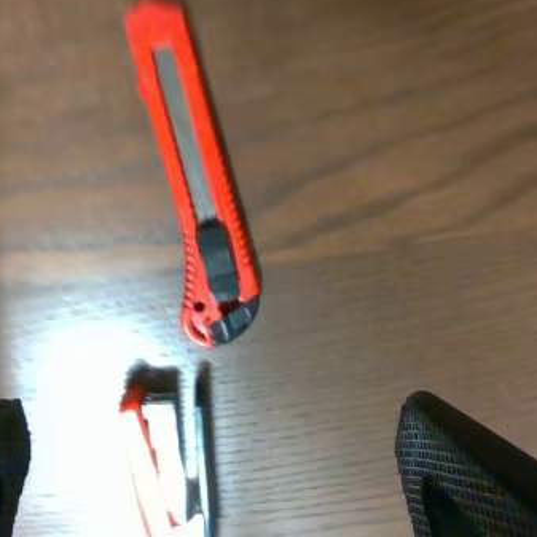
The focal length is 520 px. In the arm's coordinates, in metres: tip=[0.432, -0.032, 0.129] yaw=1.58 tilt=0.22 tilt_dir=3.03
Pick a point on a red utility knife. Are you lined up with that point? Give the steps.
Red utility knife: pixel (220, 271)
Spot straight below the gripper: (203, 266)
Offset right in the picture ≈ 0.008 m
Offset up in the picture ≈ -0.002 m
Picture right, in the arm's axes = (cos(yaw), sin(yaw)) = (cos(1.58), sin(1.58)) = (-0.009, 1.000)
Picture up, in the arm's axes = (-sin(yaw), cos(yaw)) = (-1.000, -0.009)
Move = offset right × picture right + offset up × picture up = 0.008 × (-0.009, 1.000) + (-0.002) × (-1.000, -0.009) = (0.002, 0.008) m
Goal = tip + move = (0.432, -0.032) + (0.002, 0.008) = (0.434, -0.024) m
Distance to move = √(0.002² + 0.008²) = 0.008 m
Lined up (within 0.02 m)? 0.008 < 0.02, so yes
